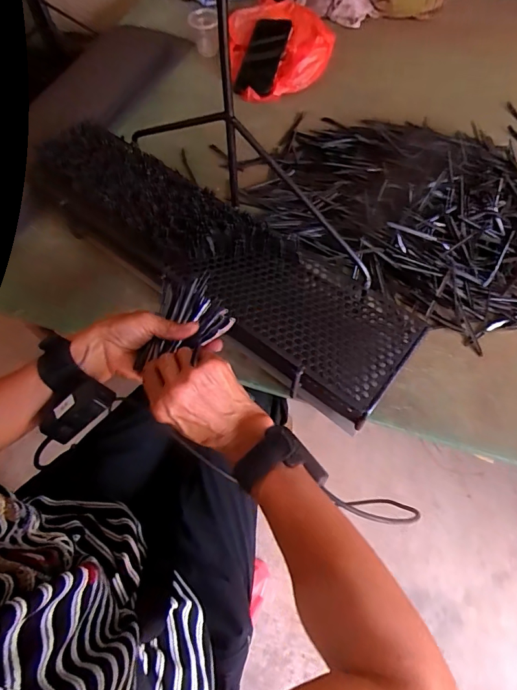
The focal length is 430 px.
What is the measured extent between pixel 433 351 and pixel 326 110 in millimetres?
489

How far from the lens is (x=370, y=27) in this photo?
87.2cm

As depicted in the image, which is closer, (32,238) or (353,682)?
(353,682)

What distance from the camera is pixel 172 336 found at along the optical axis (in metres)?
0.415

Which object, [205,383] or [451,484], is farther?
[451,484]

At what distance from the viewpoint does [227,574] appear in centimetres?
47.5

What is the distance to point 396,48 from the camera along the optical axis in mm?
853

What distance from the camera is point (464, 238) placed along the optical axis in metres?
0.591

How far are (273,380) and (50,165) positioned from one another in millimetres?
426

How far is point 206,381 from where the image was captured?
0.353 meters

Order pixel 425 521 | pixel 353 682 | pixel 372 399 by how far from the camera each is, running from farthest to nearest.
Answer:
1. pixel 425 521
2. pixel 372 399
3. pixel 353 682

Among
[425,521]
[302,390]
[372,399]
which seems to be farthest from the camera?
[425,521]

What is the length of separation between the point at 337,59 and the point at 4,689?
996 mm

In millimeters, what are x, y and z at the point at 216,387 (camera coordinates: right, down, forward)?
(-35, 35, 355)

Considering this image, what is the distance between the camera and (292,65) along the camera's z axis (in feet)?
2.588

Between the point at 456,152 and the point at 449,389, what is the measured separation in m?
0.399

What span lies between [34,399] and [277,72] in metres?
0.736

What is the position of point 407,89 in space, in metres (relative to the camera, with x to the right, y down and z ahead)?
(0.273, -0.468, 0.780)

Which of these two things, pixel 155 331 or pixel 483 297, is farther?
pixel 483 297

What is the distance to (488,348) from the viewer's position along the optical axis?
580 mm

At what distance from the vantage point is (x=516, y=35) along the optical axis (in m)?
0.869

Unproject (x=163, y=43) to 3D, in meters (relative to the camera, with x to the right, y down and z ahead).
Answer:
(-0.190, -0.603, 0.852)

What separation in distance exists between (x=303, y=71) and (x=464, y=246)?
459 mm
